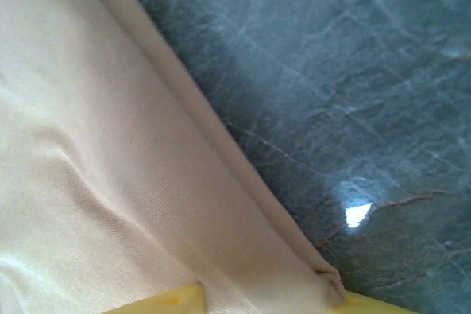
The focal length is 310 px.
Operator: To line the hand up with the cloth seen at <133, 199>, how far left or right, and how far up or down?
(A) left by 0.034 meters / down by 0.032 meters
(B) right by 0.034 meters / up by 0.032 meters
(C) right by 0.034 meters / down by 0.032 meters
(D) left by 0.034 meters / up by 0.032 meters
Robot: D
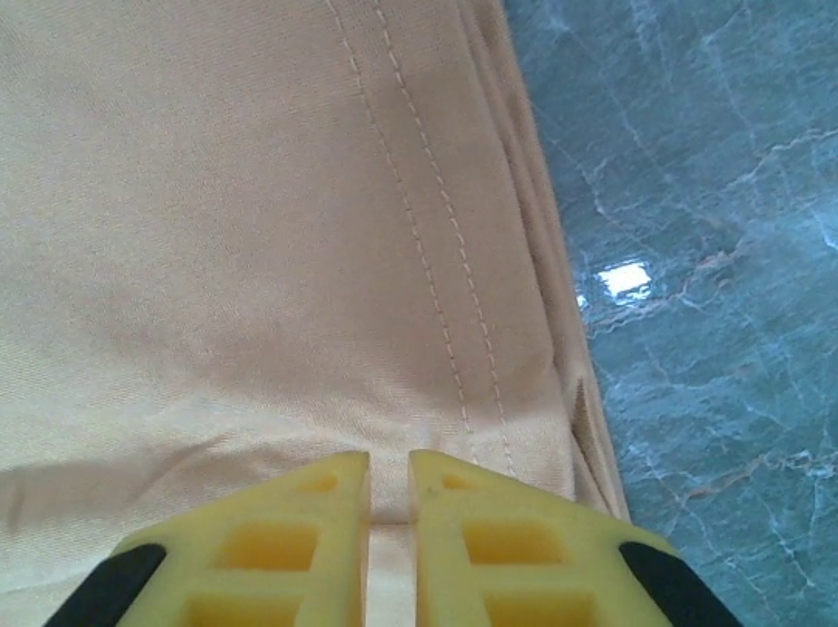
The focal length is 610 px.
Operator: To line the hand up with the cloth seen at <223, 225>, how far left or right, and how far up or down?
(A) right by 0.030 meters / down by 0.029 meters
(B) left by 0.030 meters / up by 0.029 meters
(C) right by 0.030 meters / up by 0.029 meters
(D) left by 0.030 meters / down by 0.029 meters
Robot: B
